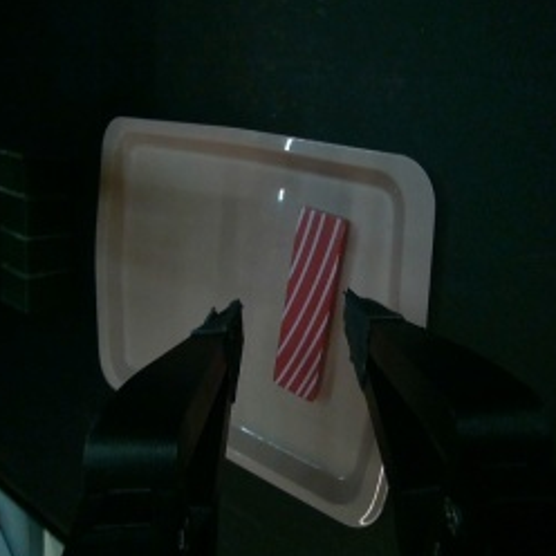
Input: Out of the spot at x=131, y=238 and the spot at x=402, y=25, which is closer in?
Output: The spot at x=402, y=25
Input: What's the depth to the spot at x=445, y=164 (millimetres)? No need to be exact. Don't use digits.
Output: One hundred seventy-three millimetres
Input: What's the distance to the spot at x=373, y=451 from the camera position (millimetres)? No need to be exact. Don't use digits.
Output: Two hundred two millimetres
